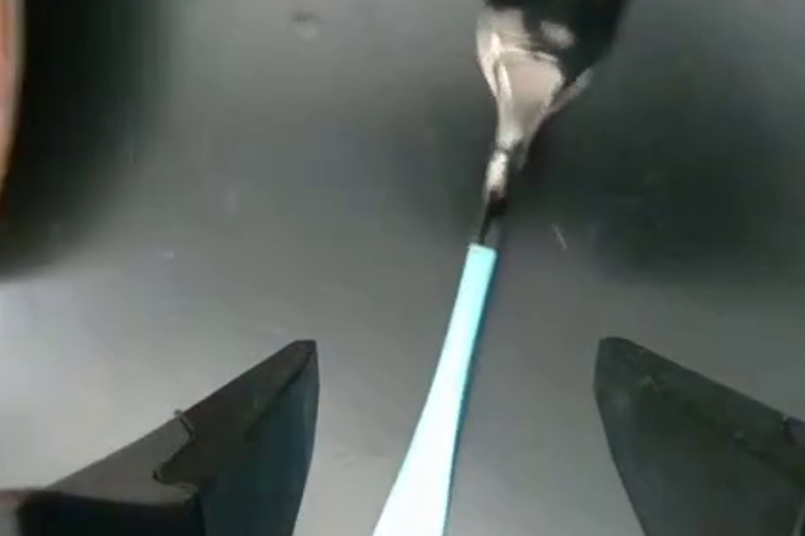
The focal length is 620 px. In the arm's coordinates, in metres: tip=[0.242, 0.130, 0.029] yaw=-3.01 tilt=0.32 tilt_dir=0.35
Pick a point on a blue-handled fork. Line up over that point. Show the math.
Blue-handled fork: at (449, 341)
Where the gripper would land: (492, 284)
Offset right in the picture ~ -0.009 m
Offset up in the picture ~ -0.016 m
Picture right, in the arm's axes = (cos(yaw), sin(yaw)) = (cos(-3.01), sin(-3.01)) = (-0.991, -0.131)
Picture up, in the arm's axes = (-sin(yaw), cos(yaw)) = (0.131, -0.991)
Move = offset right * picture right + offset up * picture up = -0.009 * (-0.991, -0.131) + (-0.016) * (0.131, -0.991) = (0.007, 0.017) m
Target = tip + move = (0.242, 0.130) + (0.007, 0.017) = (0.249, 0.147) m
Distance to move = sqrt(0.007**2 + 0.017**2) = 0.018 m
Lined up already (within 0.02 m)? 0.018 < 0.02, so yes
